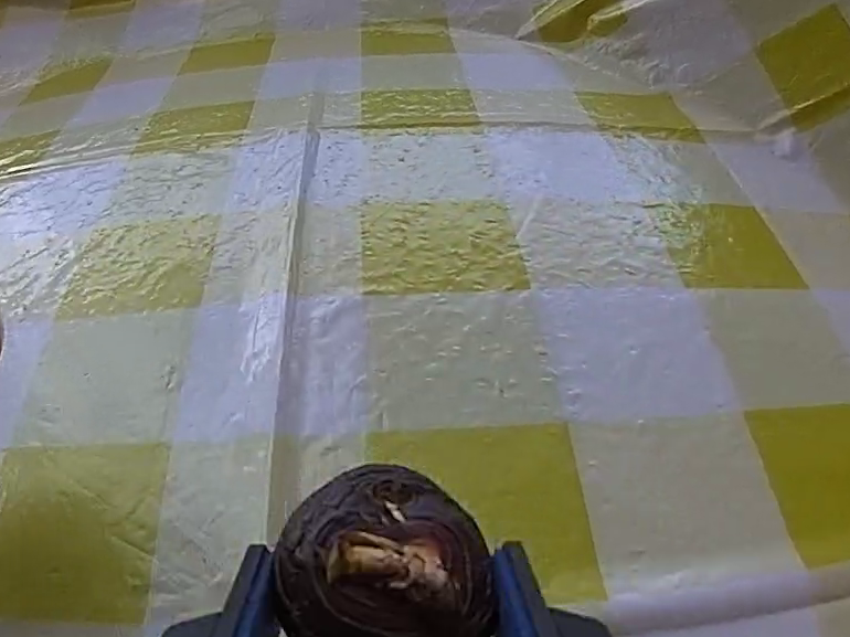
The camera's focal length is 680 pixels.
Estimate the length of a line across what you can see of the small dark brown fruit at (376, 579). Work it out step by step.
True size ~ 3.6 cm
Edges: (277, 592), (490, 566)
Size in pixels = sqrt((490 - 277)**2 + (592 - 566)**2) = 215 px
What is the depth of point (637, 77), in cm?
33.7
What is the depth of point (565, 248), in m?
0.237
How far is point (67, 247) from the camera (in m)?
0.252
